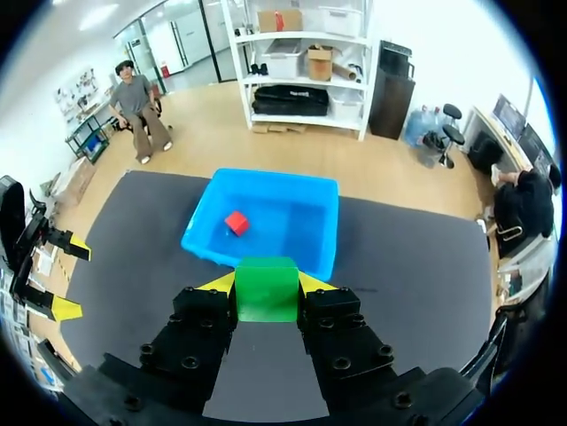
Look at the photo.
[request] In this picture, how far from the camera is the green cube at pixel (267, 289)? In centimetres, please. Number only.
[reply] 9.1
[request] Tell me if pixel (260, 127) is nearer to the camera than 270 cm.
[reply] yes
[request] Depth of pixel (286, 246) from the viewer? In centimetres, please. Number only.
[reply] 32.1
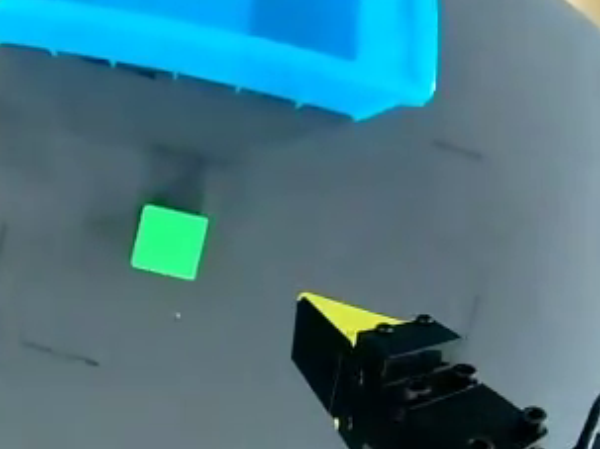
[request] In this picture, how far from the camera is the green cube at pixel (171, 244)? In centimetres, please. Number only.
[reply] 18.2
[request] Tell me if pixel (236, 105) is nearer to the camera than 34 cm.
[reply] yes
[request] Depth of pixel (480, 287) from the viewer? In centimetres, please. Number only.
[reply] 27.5
